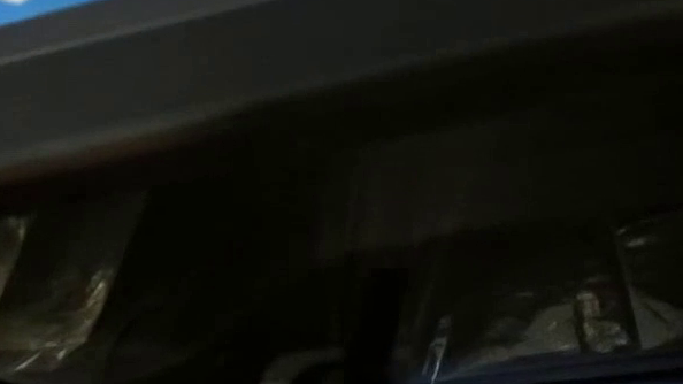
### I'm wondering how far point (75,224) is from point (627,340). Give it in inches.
Approximately 11.6 in.

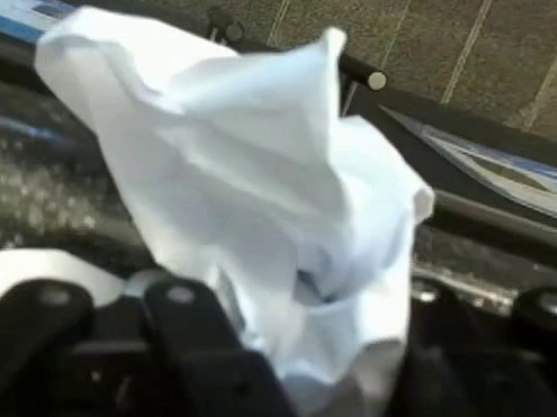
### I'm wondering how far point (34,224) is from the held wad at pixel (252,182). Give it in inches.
Approximately 2.2 in.

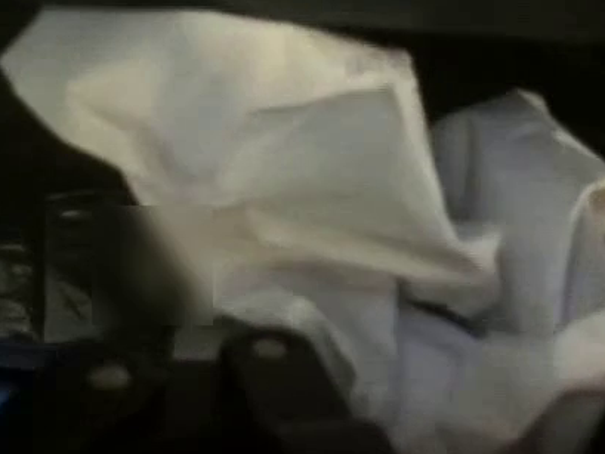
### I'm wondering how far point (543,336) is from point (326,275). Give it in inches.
Approximately 1.1 in.

